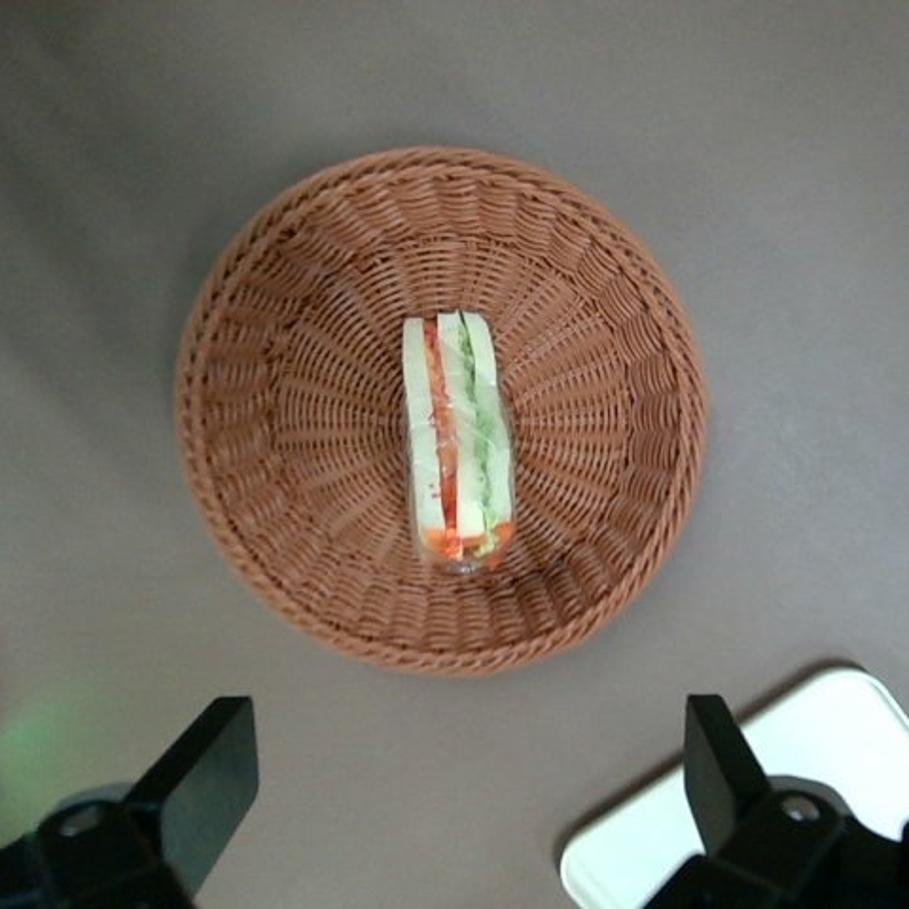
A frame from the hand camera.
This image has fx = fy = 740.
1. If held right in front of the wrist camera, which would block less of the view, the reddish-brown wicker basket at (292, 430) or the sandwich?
The sandwich
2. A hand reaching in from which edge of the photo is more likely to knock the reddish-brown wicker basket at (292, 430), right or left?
Left
